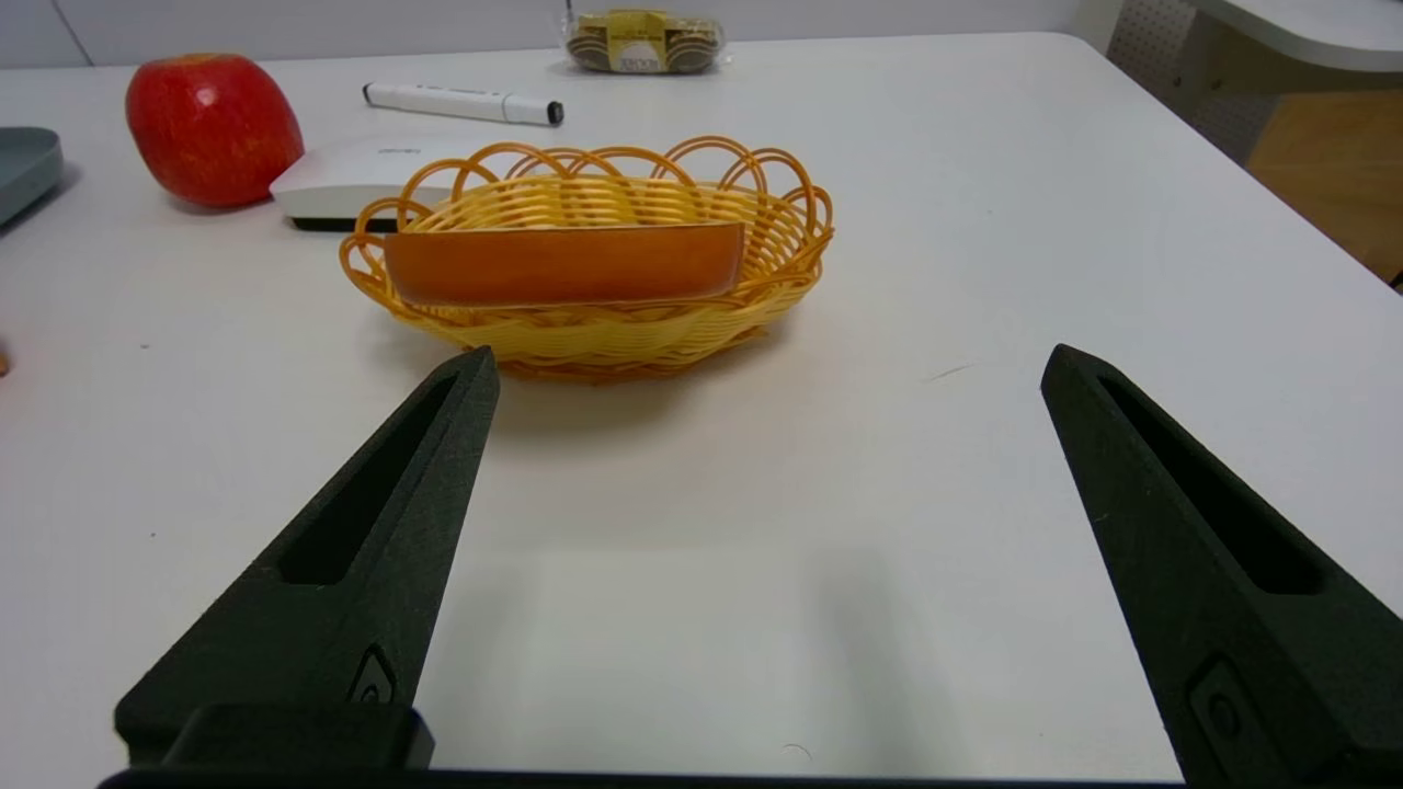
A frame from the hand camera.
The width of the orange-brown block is 2 cm.
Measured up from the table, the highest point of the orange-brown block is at 10 cm.
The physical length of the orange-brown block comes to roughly 9 cm.
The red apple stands 7 cm high.
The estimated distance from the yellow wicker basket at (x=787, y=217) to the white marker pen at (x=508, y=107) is 26 cm.
